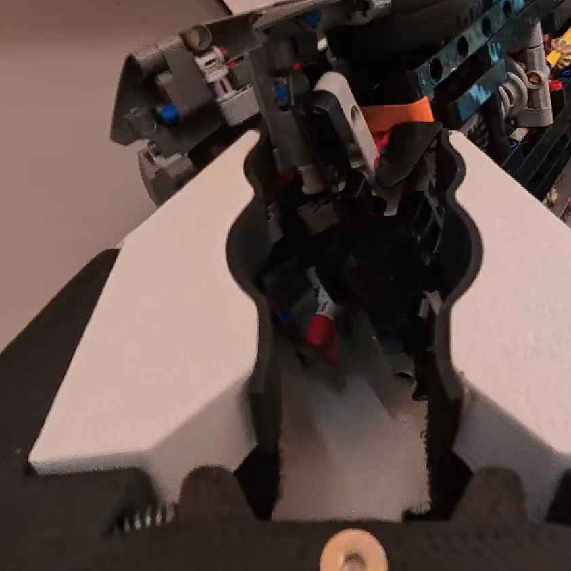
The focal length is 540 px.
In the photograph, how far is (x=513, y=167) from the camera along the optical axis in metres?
0.175

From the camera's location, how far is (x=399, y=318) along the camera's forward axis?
155 mm

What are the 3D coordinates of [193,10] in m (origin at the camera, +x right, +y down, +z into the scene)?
(-0.047, -0.147, 0.275)

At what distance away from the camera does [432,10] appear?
0.122 m

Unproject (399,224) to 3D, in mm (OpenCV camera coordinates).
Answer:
(30, -16, 137)

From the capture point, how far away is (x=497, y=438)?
6.8 cm

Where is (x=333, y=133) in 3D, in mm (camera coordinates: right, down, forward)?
(12, -36, 124)

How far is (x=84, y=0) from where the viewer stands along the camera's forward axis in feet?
0.845

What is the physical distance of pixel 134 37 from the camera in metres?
0.256

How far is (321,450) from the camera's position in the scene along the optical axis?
198 mm

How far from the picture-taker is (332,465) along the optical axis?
0.197 metres

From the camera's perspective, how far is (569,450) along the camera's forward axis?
0.063m
